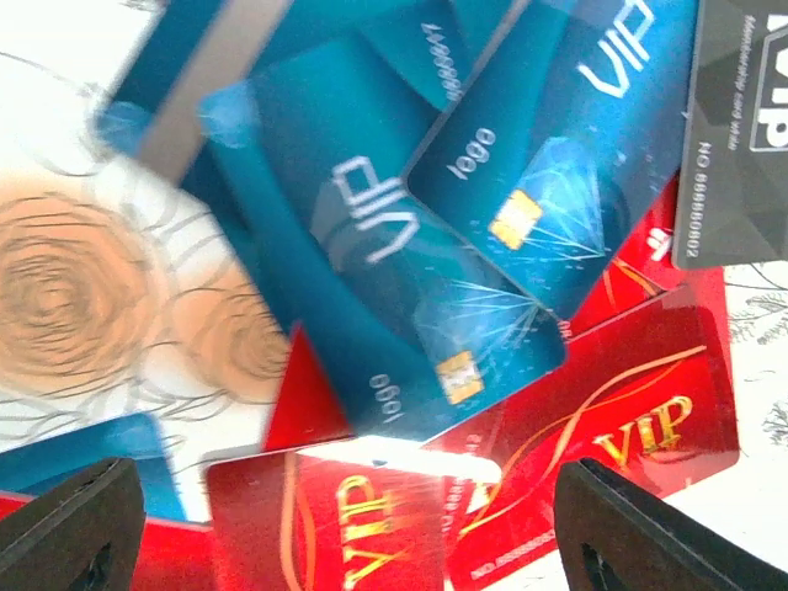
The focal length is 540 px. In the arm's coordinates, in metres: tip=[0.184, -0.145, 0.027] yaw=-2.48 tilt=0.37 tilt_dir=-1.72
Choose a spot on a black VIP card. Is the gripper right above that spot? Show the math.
Black VIP card: at (775, 89)
Where the gripper would land: (322, 432)
Gap right in the image ≈ 0.113 m
Gap up in the image ≈ 0.075 m
Image right, in the arm's axes = (cos(yaw), sin(yaw)) = (cos(-2.48), sin(-2.48)) = (-0.789, -0.614)
Image up, in the arm's axes = (-sin(yaw), cos(yaw)) = (0.614, -0.789)
Move = gap right × image right + gap up × image up = 0.113 × (-0.789, -0.614) + 0.075 × (0.614, -0.789) = (-0.043, -0.129) m
New position = tip + move = (0.184, -0.145) + (-0.043, -0.129) = (0.141, -0.274) m
Distance to move = √((-0.043)² + (-0.129)²) = 0.136 m
Lined up (within 0.02 m)? 0.136 ≥ 0.02, so no
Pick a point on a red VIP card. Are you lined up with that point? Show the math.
Red VIP card: at (325, 520)
Where the gripper would land: (322, 432)
Gap right in the image ≈ 0.001 m
Gap up in the image ≈ -0.022 m
Image right, in the arm's axes = (cos(yaw), sin(yaw)) = (cos(-2.48), sin(-2.48)) = (-0.789, -0.614)
Image up, in the arm's axes = (-sin(yaw), cos(yaw)) = (0.614, -0.789)
Move = gap right × image right + gap up × image up = 0.001 × (-0.789, -0.614) + (-0.022) × (0.614, -0.789) = (-0.014, 0.017) m
New position = tip + move = (0.184, -0.145) + (-0.014, 0.017) = (0.170, -0.128) m
Distance to move = √((-0.014)² + 0.017²) = 0.022 m
Lined up (within 0.02 m)? 0.022 ≥ 0.02, so no
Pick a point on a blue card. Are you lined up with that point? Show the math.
Blue card: at (543, 171)
Where the gripper would land: (322, 432)
Gap right in the image ≈ 0.049 m
Gap up in the image ≈ 0.055 m
Image right, in the arm's axes = (cos(yaw), sin(yaw)) = (cos(-2.48), sin(-2.48)) = (-0.789, -0.614)
Image up, in the arm's axes = (-sin(yaw), cos(yaw)) = (0.614, -0.789)
Move = gap right × image right + gap up × image up = 0.049 × (-0.789, -0.614) + 0.055 × (0.614, -0.789) = (-0.005, -0.073) m
New position = tip + move = (0.184, -0.145) + (-0.005, -0.073) = (0.179, -0.218) m
Distance to move = √((-0.005)² + (-0.073)²) = 0.073 m
Lined up (within 0.02 m)? 0.073 ≥ 0.02, so no
